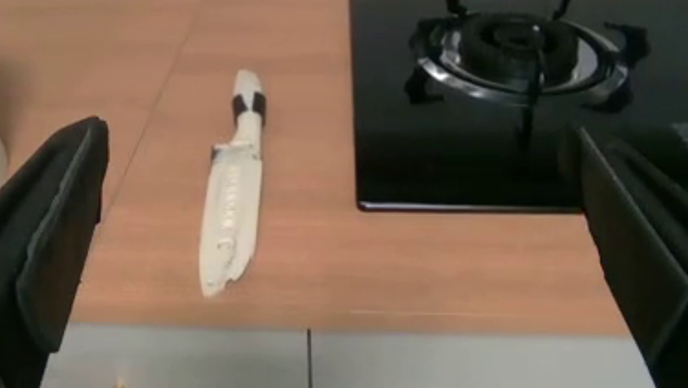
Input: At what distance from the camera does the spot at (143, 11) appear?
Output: 26.5in.
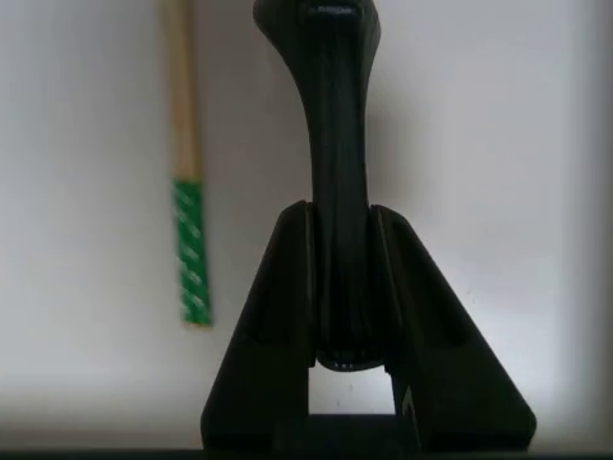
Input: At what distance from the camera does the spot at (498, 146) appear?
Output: 8.1in.
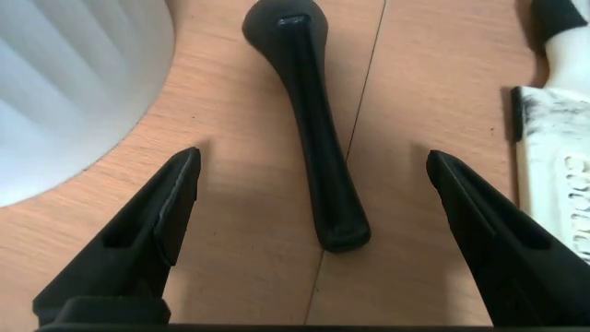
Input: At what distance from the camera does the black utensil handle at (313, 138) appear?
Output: 5.9in.
